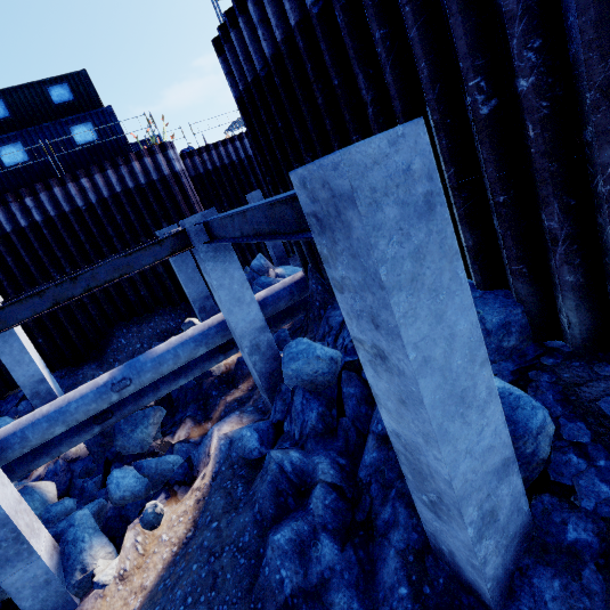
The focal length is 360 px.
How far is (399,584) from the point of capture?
349cm

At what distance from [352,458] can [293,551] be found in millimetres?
1553

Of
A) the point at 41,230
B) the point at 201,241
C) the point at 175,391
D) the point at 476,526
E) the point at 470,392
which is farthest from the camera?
the point at 41,230

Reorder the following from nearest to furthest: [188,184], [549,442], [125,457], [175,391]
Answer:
[549,442]
[125,457]
[175,391]
[188,184]

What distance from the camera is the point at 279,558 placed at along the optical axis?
13.8 ft

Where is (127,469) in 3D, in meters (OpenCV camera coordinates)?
(-3.78, 3.45, 7.80)

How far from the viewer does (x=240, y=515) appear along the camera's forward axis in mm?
5243

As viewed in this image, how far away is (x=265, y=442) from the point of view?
6.56 metres

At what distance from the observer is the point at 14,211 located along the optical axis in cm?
1252

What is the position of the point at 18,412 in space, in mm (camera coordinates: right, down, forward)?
(-9922, 3678, 12460)

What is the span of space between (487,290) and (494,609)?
3145mm

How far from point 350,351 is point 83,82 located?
19.6 m

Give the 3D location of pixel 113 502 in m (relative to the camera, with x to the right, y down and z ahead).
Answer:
(-3.92, 4.00, 7.54)

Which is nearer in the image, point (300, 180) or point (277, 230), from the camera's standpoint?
point (300, 180)

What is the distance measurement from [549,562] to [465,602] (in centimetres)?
76

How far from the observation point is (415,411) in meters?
2.48

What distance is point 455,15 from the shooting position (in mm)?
3322

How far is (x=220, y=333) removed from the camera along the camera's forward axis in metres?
8.84

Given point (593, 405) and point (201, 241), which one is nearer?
point (593, 405)

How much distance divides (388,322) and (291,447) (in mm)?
4218

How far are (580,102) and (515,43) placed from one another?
731 mm

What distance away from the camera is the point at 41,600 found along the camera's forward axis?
6083mm

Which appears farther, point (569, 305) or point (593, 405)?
point (569, 305)
